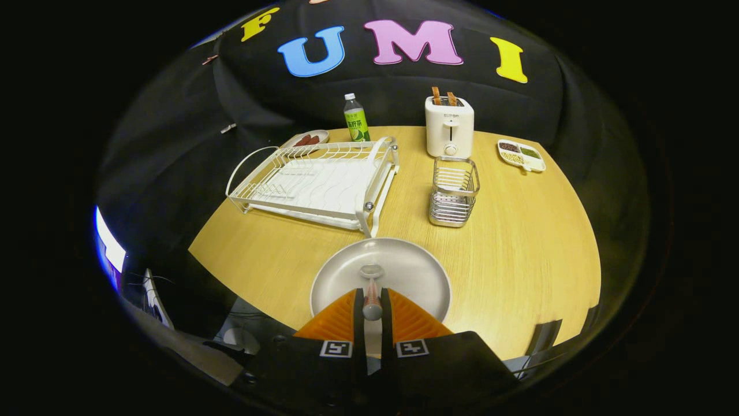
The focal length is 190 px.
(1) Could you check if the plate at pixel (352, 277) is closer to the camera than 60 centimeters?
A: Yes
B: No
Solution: A
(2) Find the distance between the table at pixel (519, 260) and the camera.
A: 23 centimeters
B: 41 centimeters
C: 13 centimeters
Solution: A
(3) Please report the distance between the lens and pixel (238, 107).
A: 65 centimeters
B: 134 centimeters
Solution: A
